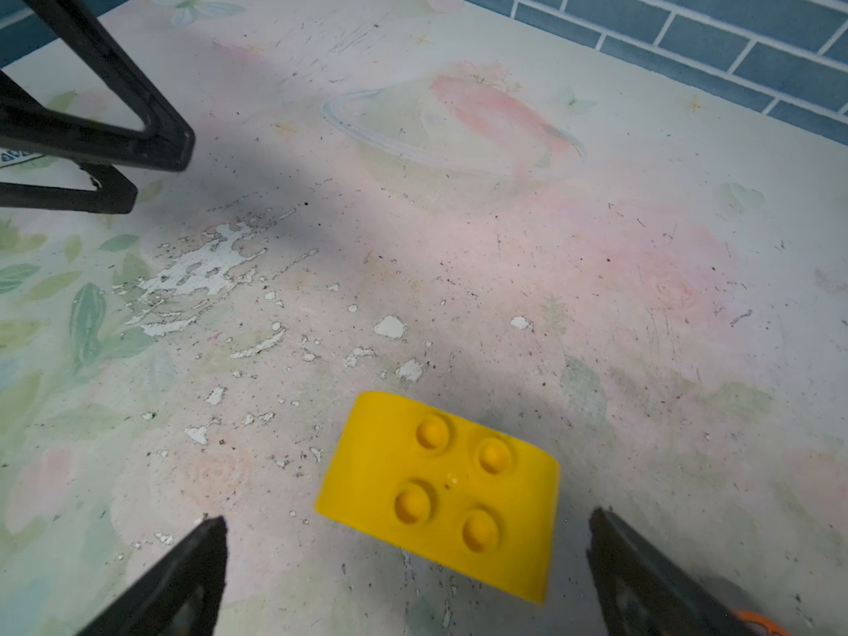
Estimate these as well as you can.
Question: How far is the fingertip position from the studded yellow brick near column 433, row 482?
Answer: 1.6 cm.

